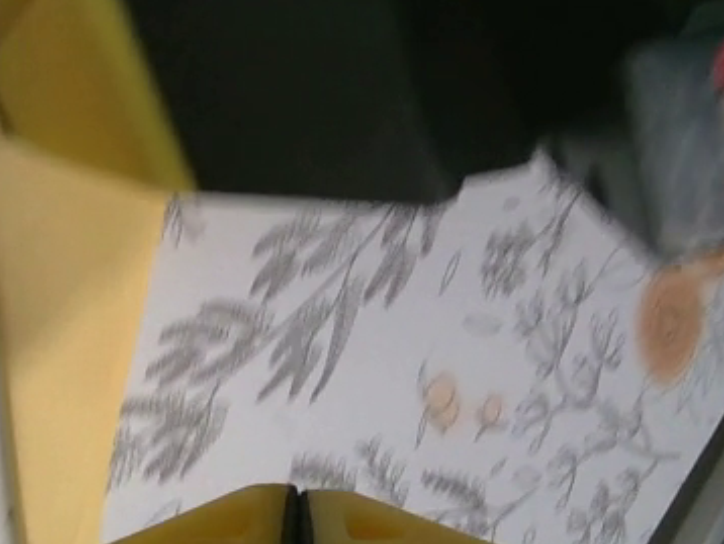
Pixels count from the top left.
Is pixel (492,286) more in the foreground than pixel (17,320)? Write 1 for yes and 0 for no.
0
How far away from the viewer does pixel (718,21) sit?
7.7 cm
Tell me the distance between the camera and pixel (237,209).
15.5 cm
